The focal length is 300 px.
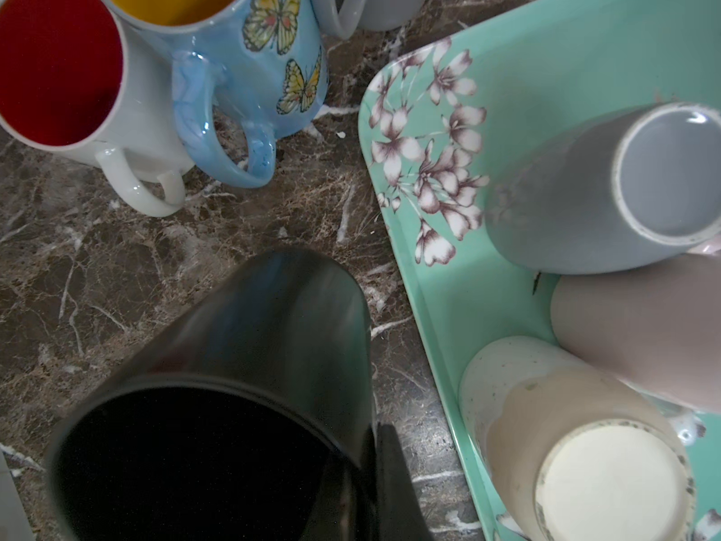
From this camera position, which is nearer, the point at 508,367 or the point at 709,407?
the point at 709,407

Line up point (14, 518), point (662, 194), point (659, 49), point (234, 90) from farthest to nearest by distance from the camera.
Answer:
1. point (14, 518)
2. point (659, 49)
3. point (234, 90)
4. point (662, 194)

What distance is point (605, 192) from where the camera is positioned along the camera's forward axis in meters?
0.119

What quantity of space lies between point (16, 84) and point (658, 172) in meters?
0.319

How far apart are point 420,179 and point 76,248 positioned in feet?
0.914

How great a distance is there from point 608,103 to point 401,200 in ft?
0.519

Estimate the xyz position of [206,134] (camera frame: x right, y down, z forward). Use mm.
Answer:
(-69, -57, 136)

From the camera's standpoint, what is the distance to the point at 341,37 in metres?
0.182

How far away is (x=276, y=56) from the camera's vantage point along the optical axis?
0.487 ft

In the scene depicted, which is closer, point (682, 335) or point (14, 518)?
point (682, 335)

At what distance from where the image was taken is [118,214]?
0.244 meters

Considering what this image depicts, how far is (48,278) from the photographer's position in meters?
0.250

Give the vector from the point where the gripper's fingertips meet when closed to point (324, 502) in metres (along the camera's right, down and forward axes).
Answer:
(-0.009, -0.004, -0.030)

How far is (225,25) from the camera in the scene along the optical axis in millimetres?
120

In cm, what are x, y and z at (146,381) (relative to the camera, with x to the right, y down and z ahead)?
(-4.5, 2.2, 6.5)

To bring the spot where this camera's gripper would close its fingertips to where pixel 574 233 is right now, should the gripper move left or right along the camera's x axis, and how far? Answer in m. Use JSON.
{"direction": "right", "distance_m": 0.099}

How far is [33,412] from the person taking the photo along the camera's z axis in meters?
0.256

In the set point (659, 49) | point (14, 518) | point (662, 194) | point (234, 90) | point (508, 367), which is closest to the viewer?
point (662, 194)

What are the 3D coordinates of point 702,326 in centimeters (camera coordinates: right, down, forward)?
(14.4, 2.2, 12.5)

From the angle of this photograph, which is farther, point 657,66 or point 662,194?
point 657,66

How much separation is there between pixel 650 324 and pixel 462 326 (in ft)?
0.343

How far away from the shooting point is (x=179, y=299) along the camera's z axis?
0.798 ft

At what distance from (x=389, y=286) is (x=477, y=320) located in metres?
0.070

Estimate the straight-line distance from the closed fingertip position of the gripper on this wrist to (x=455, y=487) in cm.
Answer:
19.1

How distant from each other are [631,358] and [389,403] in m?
0.152

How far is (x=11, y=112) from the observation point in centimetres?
16.6

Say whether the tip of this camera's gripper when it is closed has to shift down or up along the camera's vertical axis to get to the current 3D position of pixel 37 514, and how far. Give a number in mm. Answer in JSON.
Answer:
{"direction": "down", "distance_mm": 145}
